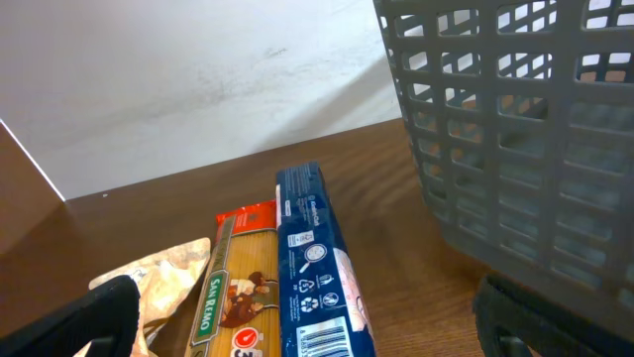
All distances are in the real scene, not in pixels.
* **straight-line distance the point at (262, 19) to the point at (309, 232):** 401 millimeters
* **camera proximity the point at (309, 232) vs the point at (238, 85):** The point at (309, 232)
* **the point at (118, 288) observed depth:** 78 millimeters
